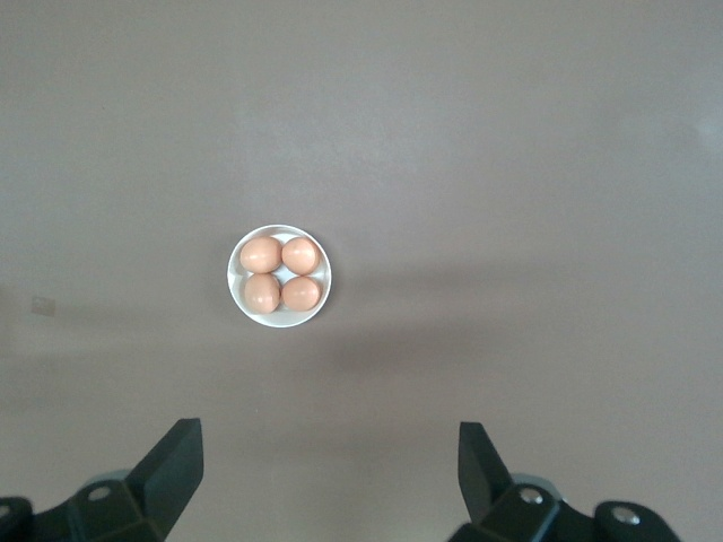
Only counting the approach direction, the top egg located at (299, 254) is forward of the fingertip plane by 13 inches.
In the wrist camera view, aligning the jaws with the top egg located at (299, 254) takes a move of 2 inches left and 2 inches up.
The left/right gap between the gripper fingers and the bowl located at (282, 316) measures 3 inches left.
The forward distance from the fingertips along the approach axis to the bowl is 14 inches.
